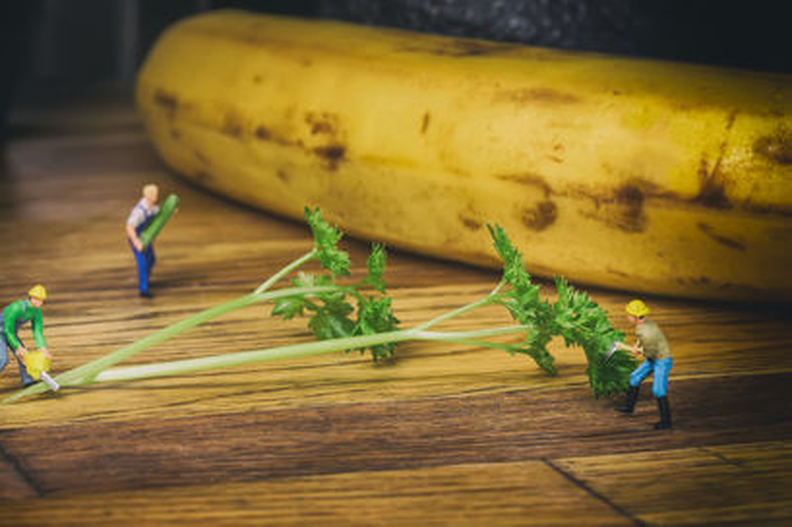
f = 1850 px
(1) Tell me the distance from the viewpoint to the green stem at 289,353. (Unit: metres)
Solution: 0.279 m
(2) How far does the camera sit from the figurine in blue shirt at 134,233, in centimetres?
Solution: 33.1 cm
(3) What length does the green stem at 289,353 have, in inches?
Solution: 2.6 in
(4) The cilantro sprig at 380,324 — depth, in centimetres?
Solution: 28.9 cm
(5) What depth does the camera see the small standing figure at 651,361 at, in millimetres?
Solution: 270 mm
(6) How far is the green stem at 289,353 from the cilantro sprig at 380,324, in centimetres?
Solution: 1.7 cm
